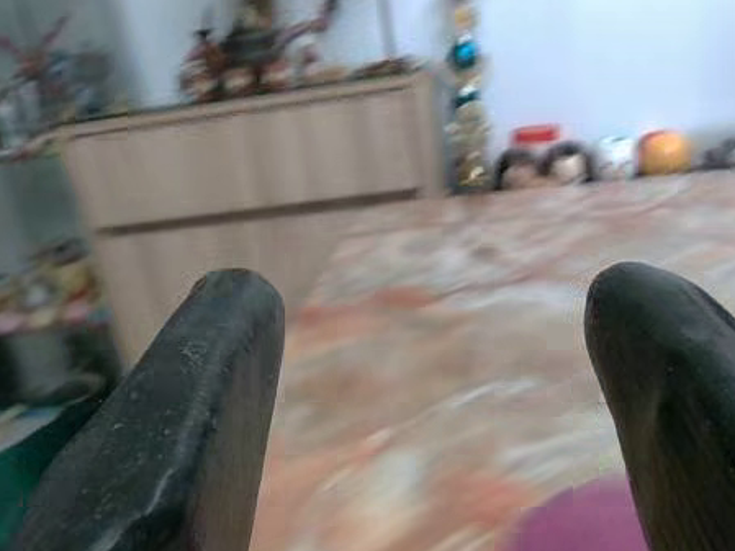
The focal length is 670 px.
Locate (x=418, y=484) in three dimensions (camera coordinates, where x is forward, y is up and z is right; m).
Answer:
(0.332, -0.105, 0.025)

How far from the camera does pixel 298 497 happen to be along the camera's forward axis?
0.339m

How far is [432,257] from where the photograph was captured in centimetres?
68.3

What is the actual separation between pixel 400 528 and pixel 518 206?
585mm

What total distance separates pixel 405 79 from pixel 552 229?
1.236 ft

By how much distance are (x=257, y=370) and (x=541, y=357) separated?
0.380 metres

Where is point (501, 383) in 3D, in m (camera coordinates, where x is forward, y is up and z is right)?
(0.415, -0.068, 0.084)

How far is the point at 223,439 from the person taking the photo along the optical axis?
67 millimetres

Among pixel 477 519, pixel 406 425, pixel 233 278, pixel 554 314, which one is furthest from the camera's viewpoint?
pixel 554 314

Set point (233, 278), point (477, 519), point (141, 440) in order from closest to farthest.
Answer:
point (141, 440) < point (233, 278) < point (477, 519)

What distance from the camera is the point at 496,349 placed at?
46.1 centimetres

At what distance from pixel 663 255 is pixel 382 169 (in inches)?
20.79

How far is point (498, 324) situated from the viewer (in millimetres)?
500

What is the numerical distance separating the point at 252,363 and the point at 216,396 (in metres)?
0.014

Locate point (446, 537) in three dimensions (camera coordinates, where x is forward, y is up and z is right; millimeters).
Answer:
(295, -117, 35)

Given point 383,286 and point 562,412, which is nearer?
point 562,412

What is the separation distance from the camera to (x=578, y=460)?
1.076 ft

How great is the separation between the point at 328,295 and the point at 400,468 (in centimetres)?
28.7

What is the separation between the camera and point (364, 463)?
358 mm

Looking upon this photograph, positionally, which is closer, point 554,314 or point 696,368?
point 696,368

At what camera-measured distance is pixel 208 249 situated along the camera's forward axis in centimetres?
113.3

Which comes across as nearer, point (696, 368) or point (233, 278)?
point (696, 368)

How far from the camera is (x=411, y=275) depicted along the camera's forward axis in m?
0.639
